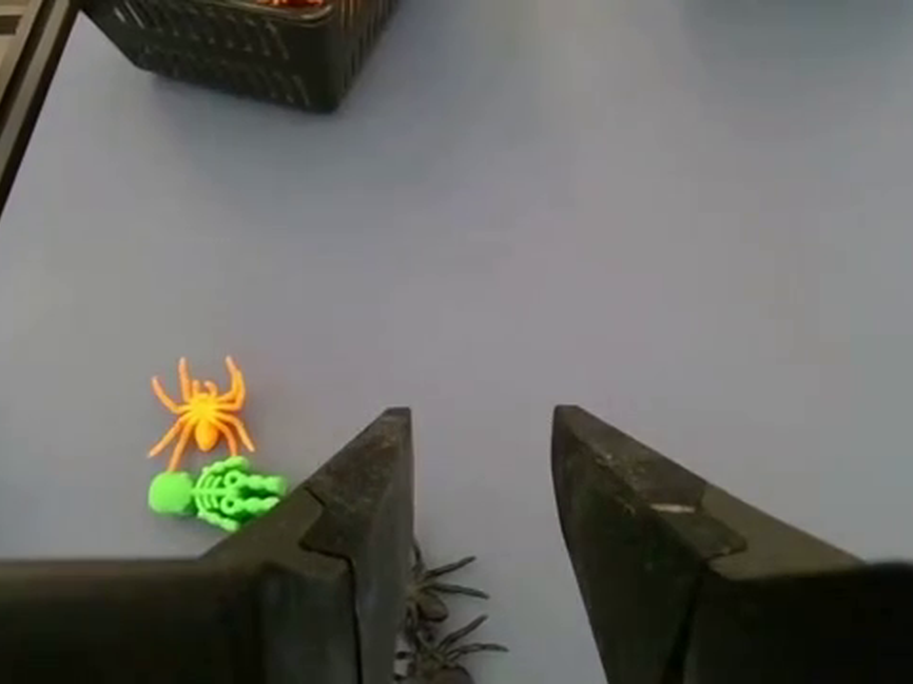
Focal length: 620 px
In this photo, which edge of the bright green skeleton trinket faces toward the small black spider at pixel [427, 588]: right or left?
Right
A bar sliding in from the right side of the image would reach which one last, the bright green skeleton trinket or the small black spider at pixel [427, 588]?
The bright green skeleton trinket
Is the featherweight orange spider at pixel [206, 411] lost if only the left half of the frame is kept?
No
